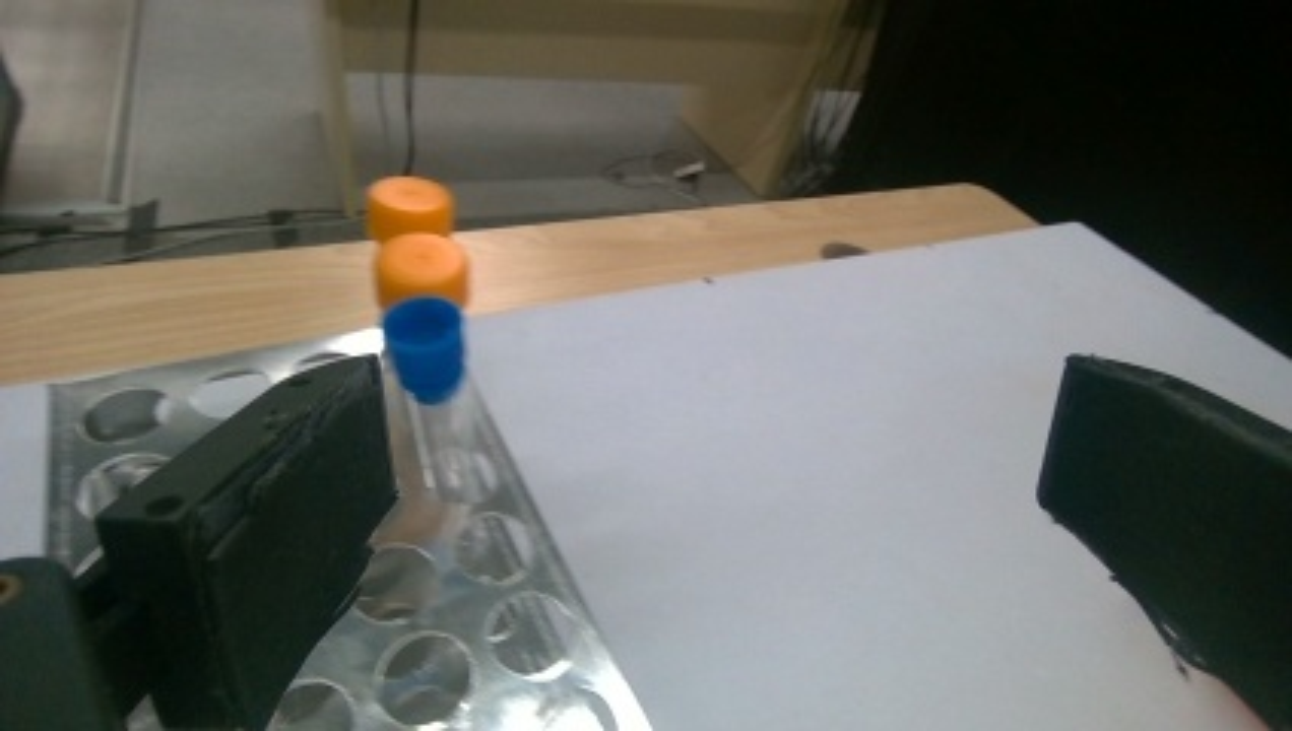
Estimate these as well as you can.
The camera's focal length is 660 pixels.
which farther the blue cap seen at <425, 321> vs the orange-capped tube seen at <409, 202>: orange-capped tube
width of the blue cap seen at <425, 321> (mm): 14
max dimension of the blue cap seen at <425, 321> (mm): 22
